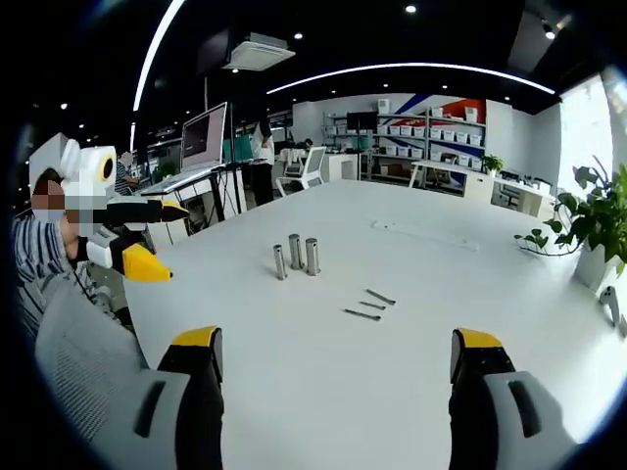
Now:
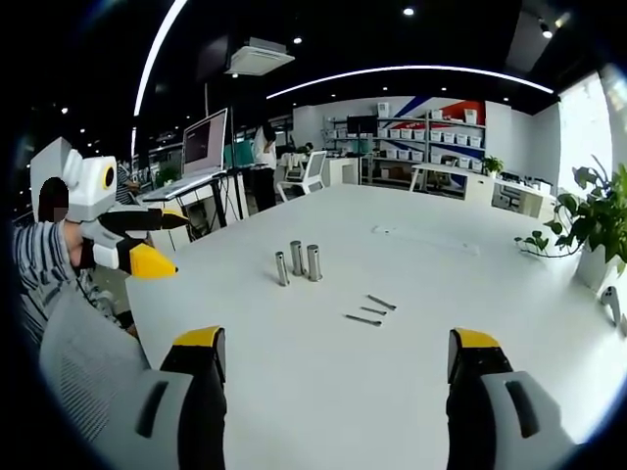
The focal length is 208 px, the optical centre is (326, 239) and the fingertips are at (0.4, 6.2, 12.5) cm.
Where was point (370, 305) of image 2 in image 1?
[369, 300]
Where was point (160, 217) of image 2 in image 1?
[159, 209]
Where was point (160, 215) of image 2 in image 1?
[159, 207]
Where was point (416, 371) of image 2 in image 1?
[417, 368]
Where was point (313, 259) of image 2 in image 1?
[312, 253]
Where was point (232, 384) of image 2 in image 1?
[230, 383]
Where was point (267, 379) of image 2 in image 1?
[266, 375]
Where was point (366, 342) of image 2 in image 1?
[366, 338]
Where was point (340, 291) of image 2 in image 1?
[338, 286]
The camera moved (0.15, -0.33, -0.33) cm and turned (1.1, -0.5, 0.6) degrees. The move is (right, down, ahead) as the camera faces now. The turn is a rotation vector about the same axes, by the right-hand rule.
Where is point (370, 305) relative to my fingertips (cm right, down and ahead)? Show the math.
Match in image 1: (369, 300)
Lens distortion: small
Without the rotation = (369, 300) rotated by (-1.1, 0.5, -0.6) degrees = (372, 304)
Disparity in x = 372 - 370 = 2 px, too small to triangulate
Estimated depth ~ 30.2 cm
Right of the camera ~ 6.8 cm
Down from the camera ~ 10.1 cm
From the fingertips = (right, down, depth) - fingertips = (6.8, 10.1, 30.2) - (0.4, 6.2, 12.5) = (6.4, 3.9, 17.7) cm
Between the fingers? no
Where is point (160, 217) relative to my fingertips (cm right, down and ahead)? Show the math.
Match in image 1: (159, 209)
Lens distortion: too large to triangulate
Estimated depth ~ 21.2 cm
Right of the camera ~ -22.4 cm
Down from the camera ~ -3.0 cm
From the fingertips = (right, down, depth) - fingertips = (-22.4, -3.0, 21.2) - (0.4, 6.2, 12.5) = (-22.8, -9.2, 8.7) cm
Between the fingers? no
